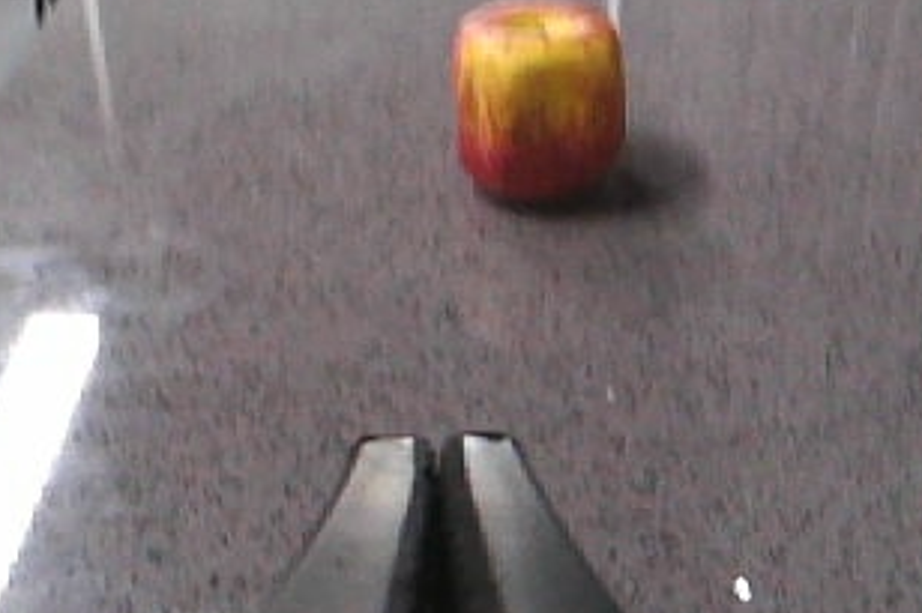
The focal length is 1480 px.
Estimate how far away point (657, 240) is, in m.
0.526
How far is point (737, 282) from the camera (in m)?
0.503
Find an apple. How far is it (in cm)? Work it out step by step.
Pixel: (537, 58)
Edges: (456, 98), (624, 98)
Span in the image = 624 - 456 = 168 px
True span ≈ 6.1 cm
Depth = focal length · true span / span in the image = 1480 · 6.1 / 168 = 53.7 cm
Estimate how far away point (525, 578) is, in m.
0.100
